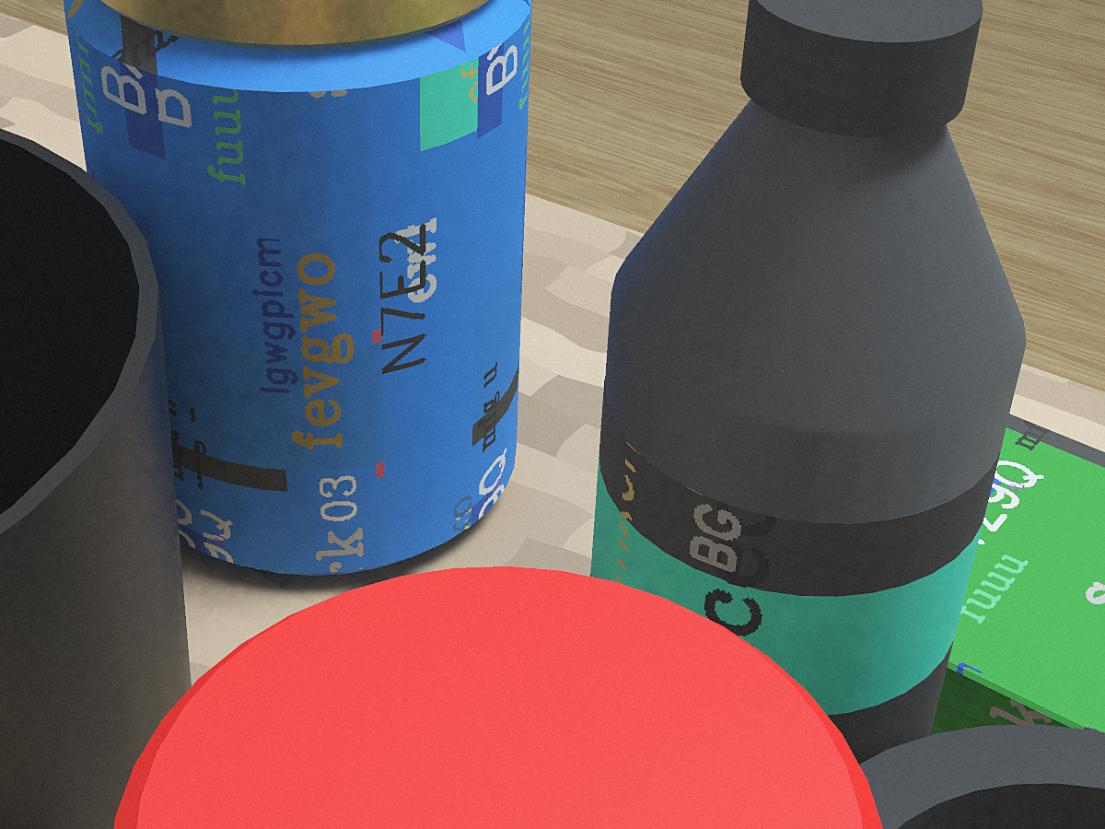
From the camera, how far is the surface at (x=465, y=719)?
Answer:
12.9 cm.
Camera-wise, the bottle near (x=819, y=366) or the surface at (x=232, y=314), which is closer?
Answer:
The bottle near (x=819, y=366).
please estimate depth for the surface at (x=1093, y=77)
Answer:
268.8 cm.
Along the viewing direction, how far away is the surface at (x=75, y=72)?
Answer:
31.4 cm.
